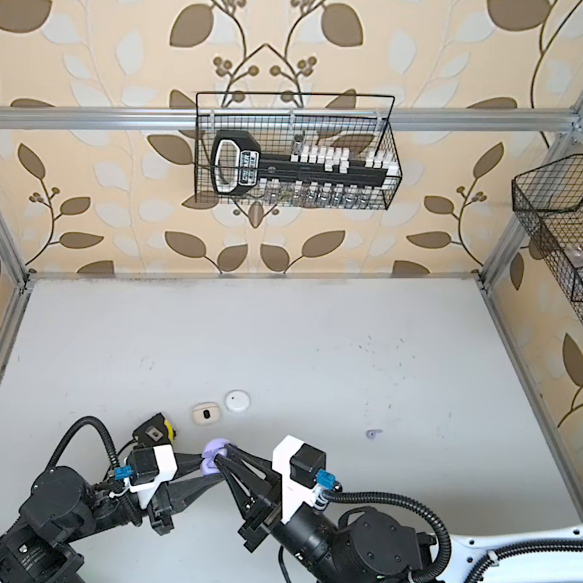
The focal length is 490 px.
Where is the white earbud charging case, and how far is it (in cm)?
(238, 401), 98.4 cm
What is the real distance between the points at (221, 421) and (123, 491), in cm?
45.2
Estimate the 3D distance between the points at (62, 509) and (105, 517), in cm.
8.0
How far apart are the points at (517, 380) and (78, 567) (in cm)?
93.0
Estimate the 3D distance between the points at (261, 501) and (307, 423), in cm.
45.2
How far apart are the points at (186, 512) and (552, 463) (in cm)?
72.1
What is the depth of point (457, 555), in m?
0.504
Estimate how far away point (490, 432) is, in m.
0.957
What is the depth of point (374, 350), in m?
1.088
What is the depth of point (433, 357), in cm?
107.7
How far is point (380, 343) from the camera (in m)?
1.094
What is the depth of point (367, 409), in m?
0.987
